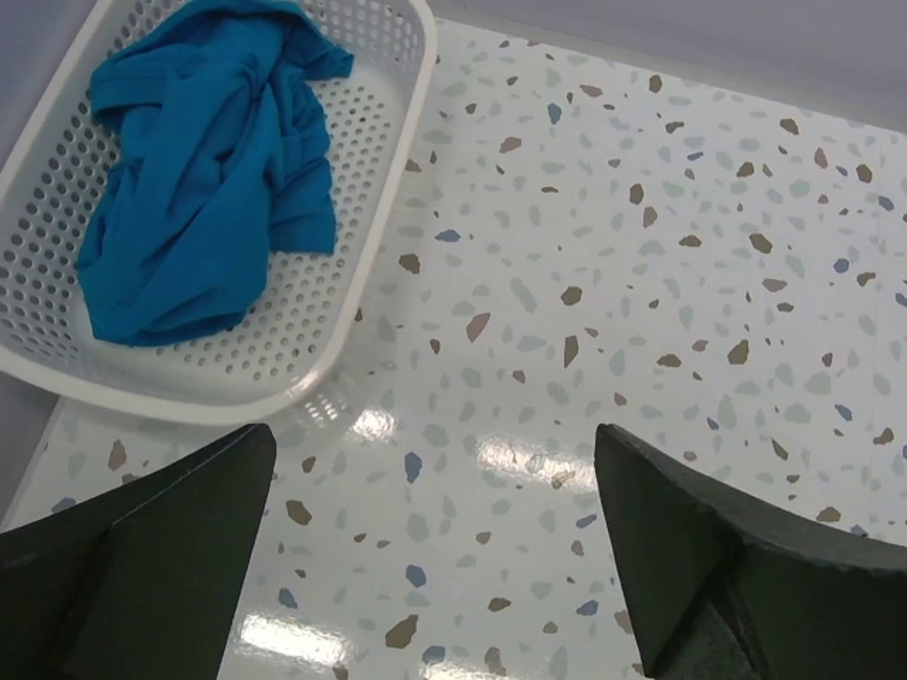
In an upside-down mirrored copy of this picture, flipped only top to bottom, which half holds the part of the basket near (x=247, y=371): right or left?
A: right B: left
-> B
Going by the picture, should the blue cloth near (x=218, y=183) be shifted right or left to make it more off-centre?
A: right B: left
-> B
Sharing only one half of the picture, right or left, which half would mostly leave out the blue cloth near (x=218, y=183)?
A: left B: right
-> B
